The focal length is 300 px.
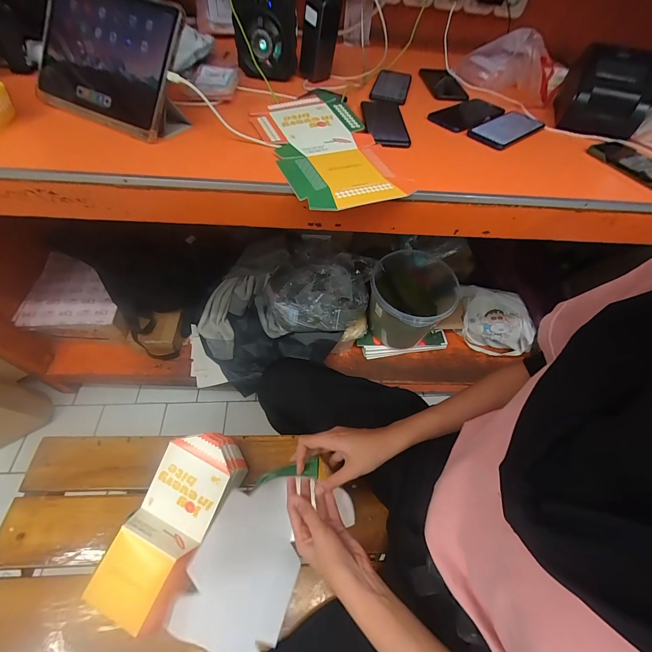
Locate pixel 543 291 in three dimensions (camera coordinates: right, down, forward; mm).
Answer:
(823, -130, 1156)

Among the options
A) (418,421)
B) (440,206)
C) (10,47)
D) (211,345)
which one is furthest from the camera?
(211,345)

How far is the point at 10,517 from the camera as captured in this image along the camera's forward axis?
1.579ft

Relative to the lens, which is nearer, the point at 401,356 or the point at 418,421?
the point at 418,421

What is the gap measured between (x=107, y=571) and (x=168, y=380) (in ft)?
2.036

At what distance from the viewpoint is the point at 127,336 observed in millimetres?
906

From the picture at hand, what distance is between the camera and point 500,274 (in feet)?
3.746

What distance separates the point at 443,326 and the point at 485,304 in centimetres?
14.8

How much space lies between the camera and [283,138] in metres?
0.493

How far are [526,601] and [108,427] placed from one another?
3.926 feet

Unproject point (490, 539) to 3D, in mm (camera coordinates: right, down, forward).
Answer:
(116, 150, 214)

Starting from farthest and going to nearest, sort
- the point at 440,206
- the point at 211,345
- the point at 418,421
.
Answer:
the point at 211,345, the point at 440,206, the point at 418,421

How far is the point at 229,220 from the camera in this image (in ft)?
1.516

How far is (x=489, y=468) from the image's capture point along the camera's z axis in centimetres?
22.1

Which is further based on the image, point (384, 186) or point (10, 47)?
point (10, 47)

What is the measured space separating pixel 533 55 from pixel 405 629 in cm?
93.2

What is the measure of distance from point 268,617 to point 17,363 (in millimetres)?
929

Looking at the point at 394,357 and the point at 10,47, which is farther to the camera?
the point at 394,357

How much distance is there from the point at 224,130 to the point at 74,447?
598mm

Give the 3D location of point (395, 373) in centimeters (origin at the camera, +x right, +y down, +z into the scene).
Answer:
(22.8, 15.5, 100.1)

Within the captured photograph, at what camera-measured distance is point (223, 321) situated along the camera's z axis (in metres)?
1.001

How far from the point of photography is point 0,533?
0.468 m

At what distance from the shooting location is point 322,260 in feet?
2.784
